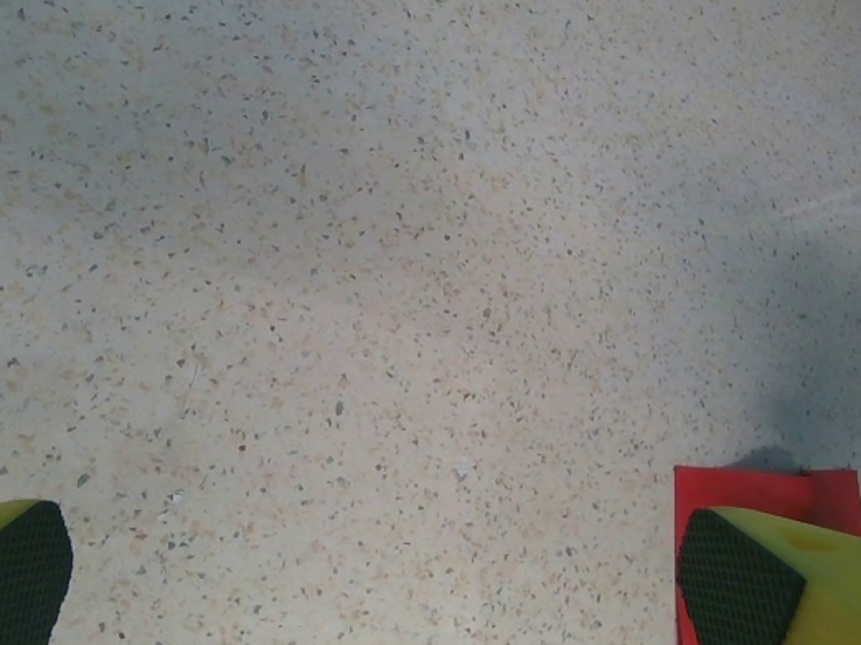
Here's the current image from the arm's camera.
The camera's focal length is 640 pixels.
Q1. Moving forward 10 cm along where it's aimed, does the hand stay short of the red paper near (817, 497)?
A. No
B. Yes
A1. B.

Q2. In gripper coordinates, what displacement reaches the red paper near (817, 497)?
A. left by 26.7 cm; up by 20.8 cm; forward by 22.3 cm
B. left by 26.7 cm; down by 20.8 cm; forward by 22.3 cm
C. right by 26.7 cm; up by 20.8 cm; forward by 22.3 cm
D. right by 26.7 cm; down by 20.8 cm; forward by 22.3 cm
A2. D.

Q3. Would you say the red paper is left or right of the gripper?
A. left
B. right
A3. B.

